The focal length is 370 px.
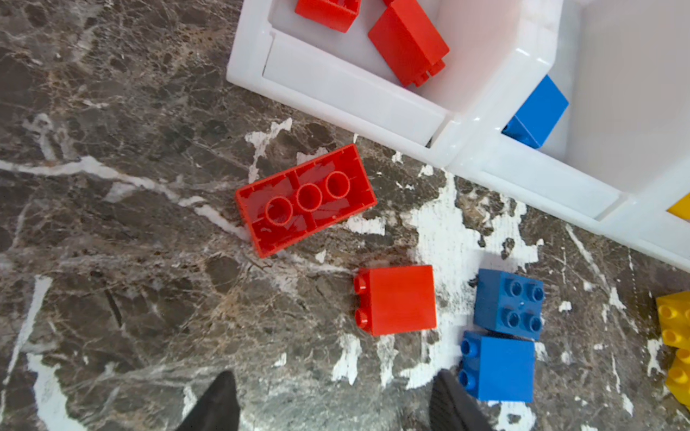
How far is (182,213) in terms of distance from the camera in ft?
0.584

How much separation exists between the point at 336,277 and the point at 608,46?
0.243 m

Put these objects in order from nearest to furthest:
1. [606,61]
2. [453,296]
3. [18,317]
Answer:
1. [18,317]
2. [453,296]
3. [606,61]

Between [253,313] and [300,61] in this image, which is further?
[253,313]

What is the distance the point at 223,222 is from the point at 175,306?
0.042 meters

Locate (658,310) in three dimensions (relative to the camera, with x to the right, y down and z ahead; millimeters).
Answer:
(230, 64, 285)

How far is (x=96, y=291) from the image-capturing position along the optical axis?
16.4 centimetres

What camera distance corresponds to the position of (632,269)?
28.5cm

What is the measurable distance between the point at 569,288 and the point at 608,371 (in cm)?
6.1

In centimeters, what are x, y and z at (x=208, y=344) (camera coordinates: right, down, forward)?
(-6.6, 5.7, 18.0)

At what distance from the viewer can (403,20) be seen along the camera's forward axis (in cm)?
19.0

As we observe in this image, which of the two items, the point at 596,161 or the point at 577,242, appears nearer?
the point at 596,161

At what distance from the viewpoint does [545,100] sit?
0.218 m

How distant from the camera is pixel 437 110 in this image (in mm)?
179

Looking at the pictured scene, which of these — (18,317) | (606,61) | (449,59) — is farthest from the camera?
(606,61)

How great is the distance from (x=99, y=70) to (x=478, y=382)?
0.248 metres

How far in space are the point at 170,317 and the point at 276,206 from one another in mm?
69

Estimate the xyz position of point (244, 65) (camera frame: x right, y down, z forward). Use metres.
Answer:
(-0.045, -0.062, 0.156)

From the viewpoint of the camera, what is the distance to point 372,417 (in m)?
0.207

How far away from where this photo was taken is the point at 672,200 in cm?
21.5

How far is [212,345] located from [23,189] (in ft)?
0.348

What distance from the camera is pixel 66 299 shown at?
0.525 ft
